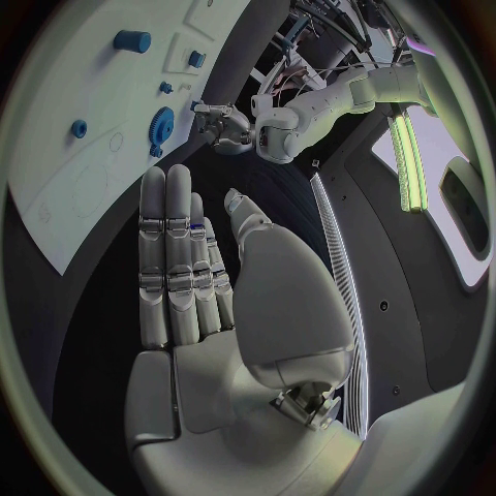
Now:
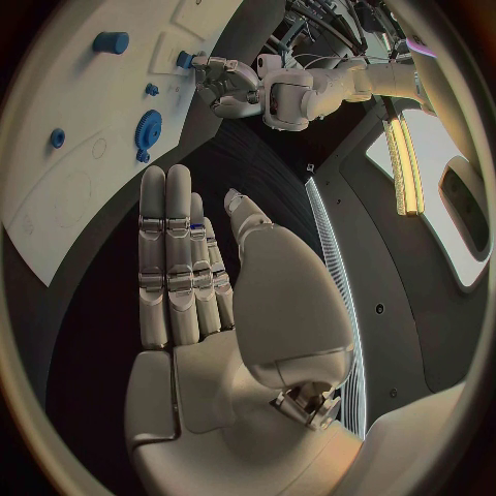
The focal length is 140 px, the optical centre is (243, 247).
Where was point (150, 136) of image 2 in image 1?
[163, 132]
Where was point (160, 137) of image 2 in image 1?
[172, 134]
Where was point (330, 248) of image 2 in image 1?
[335, 244]
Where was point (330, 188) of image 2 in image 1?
[335, 184]
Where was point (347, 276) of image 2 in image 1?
[352, 272]
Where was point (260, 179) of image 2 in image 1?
[266, 174]
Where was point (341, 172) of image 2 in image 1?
[346, 167]
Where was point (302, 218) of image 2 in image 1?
[307, 214]
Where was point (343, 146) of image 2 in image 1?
[348, 141]
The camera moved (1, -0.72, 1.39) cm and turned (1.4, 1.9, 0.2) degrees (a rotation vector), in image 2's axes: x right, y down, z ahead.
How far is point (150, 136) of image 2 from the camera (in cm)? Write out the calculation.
In image 1: (163, 132)
Lens distortion: too large to triangulate
Depth ~ 17.7 cm
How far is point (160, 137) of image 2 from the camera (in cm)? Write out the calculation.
In image 1: (172, 134)
Lens distortion: too large to triangulate
Depth ~ 23.5 cm
